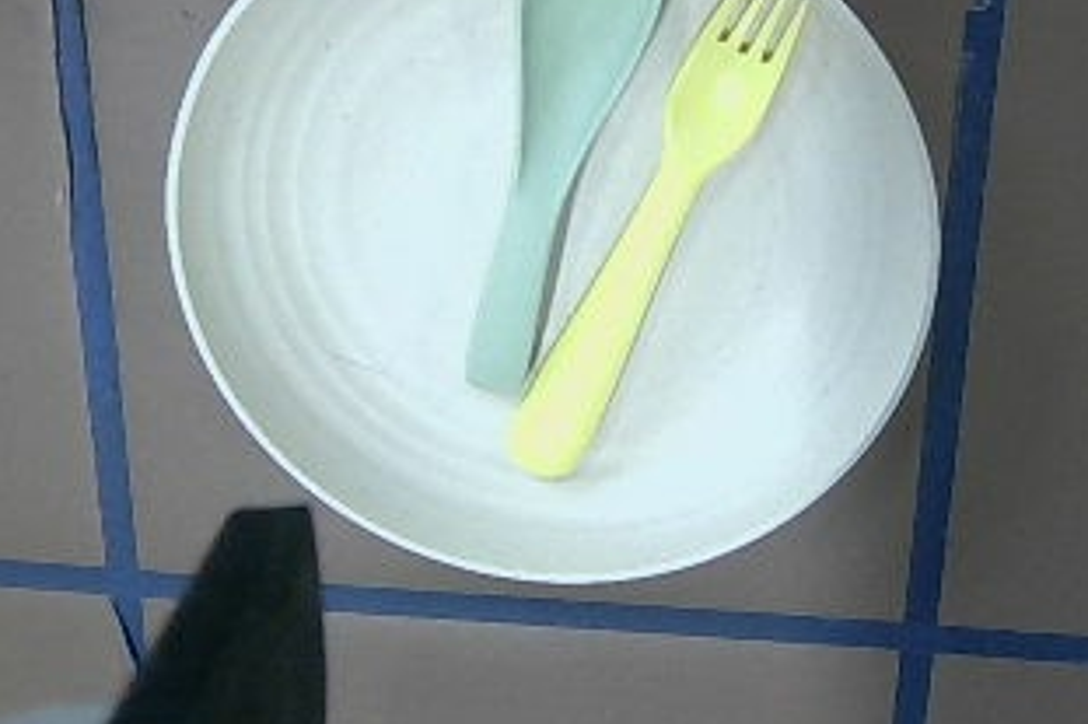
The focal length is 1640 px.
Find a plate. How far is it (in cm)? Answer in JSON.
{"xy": [348, 131], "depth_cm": 43.1}
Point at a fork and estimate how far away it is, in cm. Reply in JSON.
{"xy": [736, 64], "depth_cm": 40.9}
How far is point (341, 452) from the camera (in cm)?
44.8
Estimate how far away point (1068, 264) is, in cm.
43.6
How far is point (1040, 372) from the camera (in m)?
0.448
